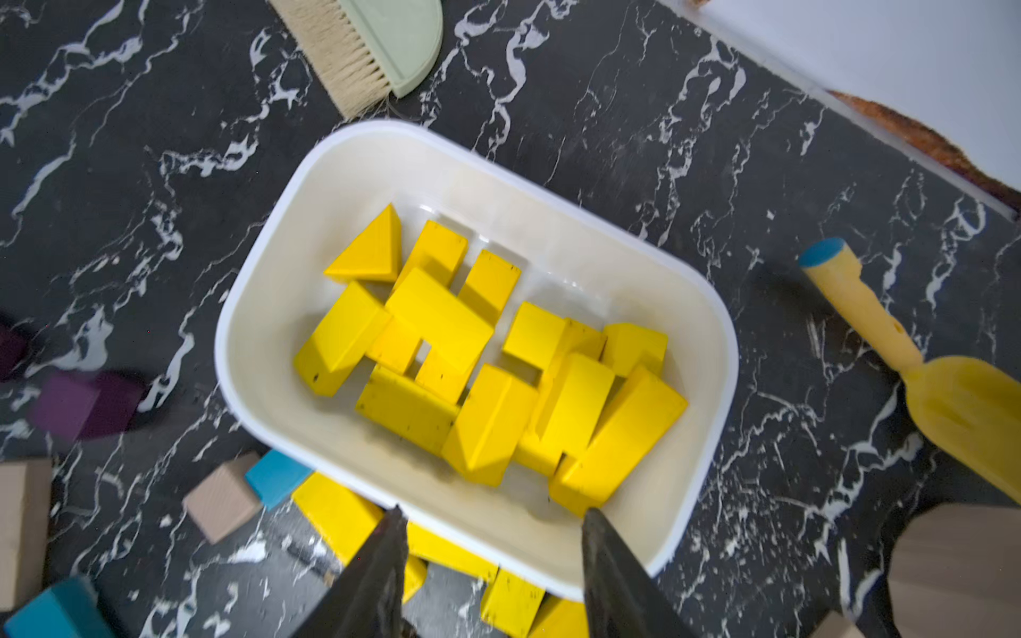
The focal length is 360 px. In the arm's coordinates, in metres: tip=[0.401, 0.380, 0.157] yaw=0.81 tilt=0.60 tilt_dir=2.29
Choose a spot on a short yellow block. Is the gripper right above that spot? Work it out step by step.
Short yellow block: pixel (356, 320)
Spot straight below the gripper: (485, 448)
Gap right in the image ~ -0.078 m
Gap up in the image ~ 0.067 m
Image right, in the arm's axes = (cos(yaw), sin(yaw)) = (cos(0.81), sin(0.81)) = (0.689, 0.724)
Image up, in the arm's axes = (-sin(yaw), cos(yaw)) = (-0.724, 0.689)
Move = gap right * image right + gap up * image up = -0.078 * (0.689, 0.724) + 0.067 * (-0.724, 0.689) = (-0.102, -0.010) m
New position = tip + move = (0.401, 0.380) + (-0.102, -0.010) = (0.299, 0.370) m
Length of the move = sqrt((-0.102)**2 + (-0.010)**2) = 0.102 m
Lined up (within 0.02 m)? 0.102 >= 0.02, so no
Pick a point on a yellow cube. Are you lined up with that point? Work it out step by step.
Yellow cube: pixel (395, 404)
Spot straight below the gripper: (485, 448)
Gap right in the image ~ -0.055 m
Gap up in the image ~ 0.020 m
Image right, in the arm's axes = (cos(yaw), sin(yaw)) = (cos(0.81), sin(0.81)) = (0.689, 0.724)
Image up, in the arm's axes = (-sin(yaw), cos(yaw)) = (-0.724, 0.689)
Move = gap right * image right + gap up * image up = -0.055 * (0.689, 0.724) + 0.020 * (-0.724, 0.689) = (-0.052, -0.026) m
New position = tip + move = (0.401, 0.380) + (-0.052, -0.026) = (0.349, 0.354) m
Length of the move = sqrt((-0.052)**2 + (-0.026)**2) = 0.058 m
Lined up (within 0.02 m)? 0.058 >= 0.02, so no
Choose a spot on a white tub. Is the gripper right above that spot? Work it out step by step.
White tub: pixel (381, 162)
Spot straight below the gripper: (485, 448)
Gap right in the image ~ -0.060 m
Gap up in the image ~ 0.144 m
Image right, in the arm's axes = (cos(yaw), sin(yaw)) = (cos(0.81), sin(0.81)) = (0.689, 0.724)
Image up, in the arm's axes = (-sin(yaw), cos(yaw)) = (-0.724, 0.689)
Move = gap right * image right + gap up * image up = -0.060 * (0.689, 0.724) + 0.144 * (-0.724, 0.689) = (-0.146, 0.056) m
New position = tip + move = (0.401, 0.380) + (-0.146, 0.056) = (0.255, 0.436) m
Length of the move = sqrt((-0.146)**2 + 0.056**2) = 0.156 m
Lined up (within 0.02 m)? 0.156 >= 0.02, so no
